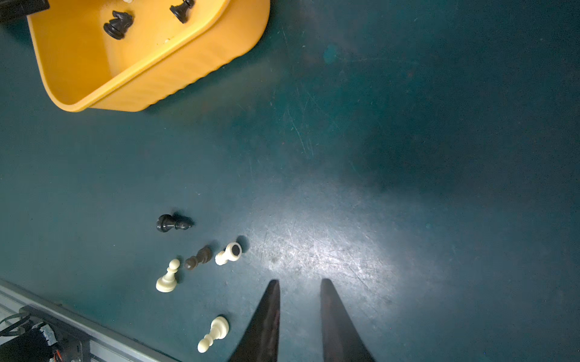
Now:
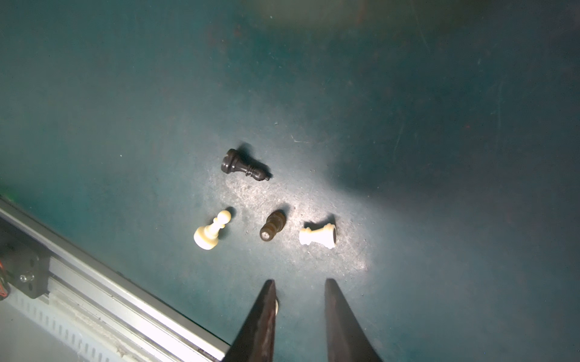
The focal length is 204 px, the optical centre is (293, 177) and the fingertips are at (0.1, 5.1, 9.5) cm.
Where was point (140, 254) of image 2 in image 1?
[140, 316]
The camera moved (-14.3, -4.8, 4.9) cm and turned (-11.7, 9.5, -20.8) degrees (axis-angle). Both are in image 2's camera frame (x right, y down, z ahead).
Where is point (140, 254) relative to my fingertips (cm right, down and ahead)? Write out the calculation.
Same point in image 1: (140, 316)
Lens distortion: small
Corrected for the turn = (140, 316) rotated by (11.7, -9.5, 20.8) degrees = (60, 209)
Parallax in x = 60 - 140 = -80 px
Pixels from centre = 60 - 293 = -233 px
Depth = (focal length * move right - pixels from centre * move ahead) / parallax = (204 * (-14.3) - (-233) * 4.9) / (-80) = (-2917.2 - (-1141.7)) / (-80) = -1775.5 / (-80) = 22.2 cm
Right of the camera: about -16.7 cm
Down from the camera: about 7.8 cm
From the fingertips = (right, down, depth) - fingertips = (-16.7, 7.8, 22.2) - (0.1, 5.1, 9.5) = (-16.8, 2.7, 12.7) cm
Between the fingers? no
